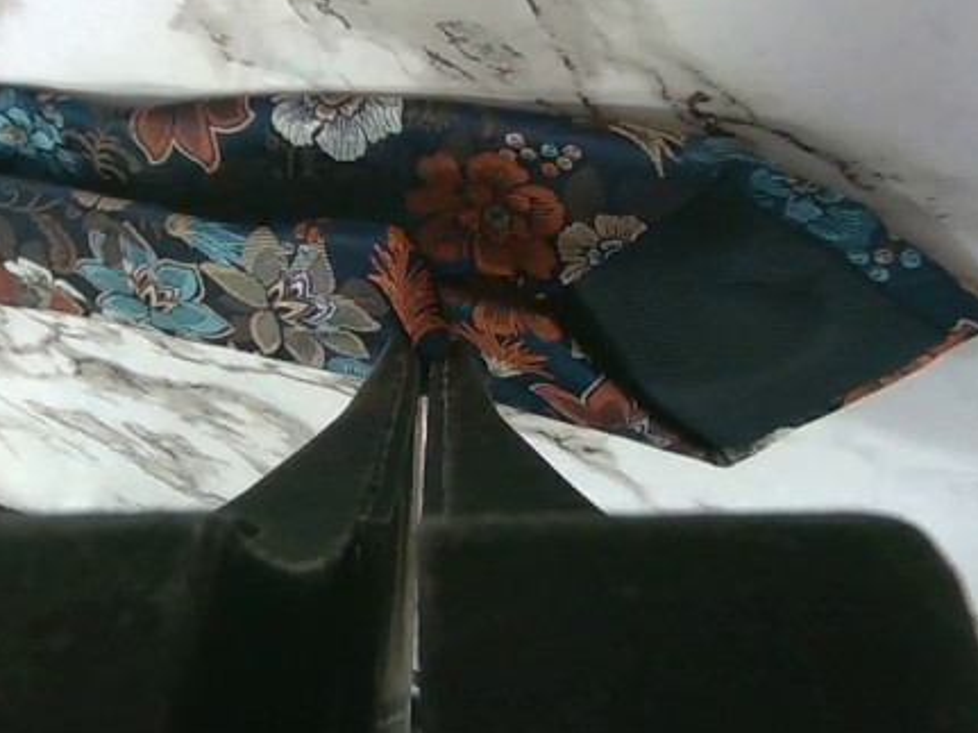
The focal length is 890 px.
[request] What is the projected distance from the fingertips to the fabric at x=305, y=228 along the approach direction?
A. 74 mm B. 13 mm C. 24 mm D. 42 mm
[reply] C.
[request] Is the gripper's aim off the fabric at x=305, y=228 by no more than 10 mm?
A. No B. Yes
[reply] A.
